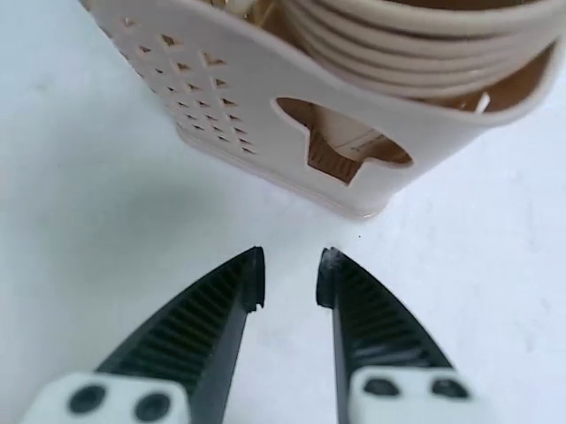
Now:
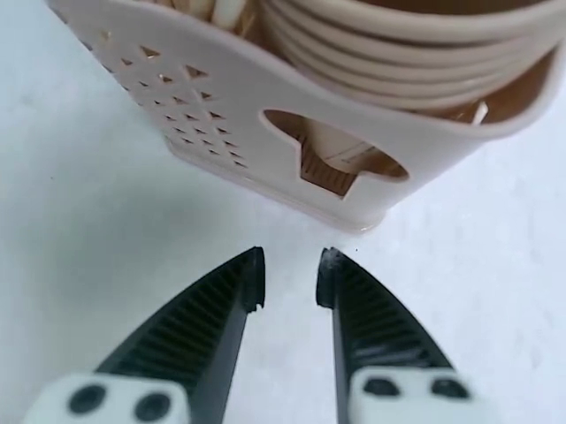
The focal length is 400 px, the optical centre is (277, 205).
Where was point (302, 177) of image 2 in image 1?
[309, 164]
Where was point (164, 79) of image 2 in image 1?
[181, 66]
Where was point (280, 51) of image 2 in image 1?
[299, 42]
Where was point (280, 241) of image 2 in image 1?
[286, 227]
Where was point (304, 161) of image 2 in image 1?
[311, 148]
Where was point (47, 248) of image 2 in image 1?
[59, 230]
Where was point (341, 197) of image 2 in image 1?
[347, 184]
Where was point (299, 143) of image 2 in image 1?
[308, 130]
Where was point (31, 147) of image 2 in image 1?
[43, 132]
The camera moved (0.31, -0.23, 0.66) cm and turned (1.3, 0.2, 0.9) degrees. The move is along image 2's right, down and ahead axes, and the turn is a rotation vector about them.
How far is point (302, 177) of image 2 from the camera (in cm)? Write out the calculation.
In image 1: (309, 164)
Lens distortion: small
With the camera's turn undone = (309, 164) rotated by (-1.3, -0.2, -0.9) degrees = (307, 173)
Parallax in x = 307 - 302 = 5 px, too small to triangulate
Estimated depth: about 18.0 cm
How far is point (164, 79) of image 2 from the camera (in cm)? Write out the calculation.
In image 1: (181, 66)
Lens distortion: small
With the camera's turn undone = (181, 66) rotated by (-1.3, -0.2, -0.9) degrees = (178, 78)
Parallax in x = 178 - 164 = 14 px
Pixels from centre = 178 - 277 = -99 px
Depth = (focal length * move right - pixels from centre * move ahead) / parallax = (400 * 0.31 - (-99) * 0.66) / 14 = (124 - (-65.34)) / 14 = 189.34 / 14 = 13.5 cm
